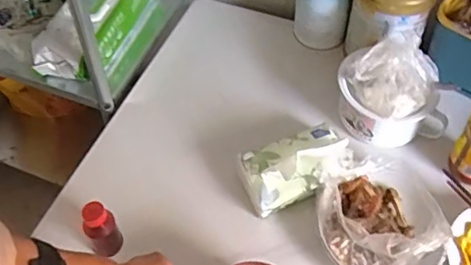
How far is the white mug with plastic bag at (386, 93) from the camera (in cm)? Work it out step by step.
Endpoints: (395, 24), (395, 147)
True size ≈ 19.2 cm
Size in the image = 147 - 24 = 123 px
Focal length ≈ 520 px
Depth = focal length * true size / size in the image = 520 * 19.2 / 123 = 81.2 cm
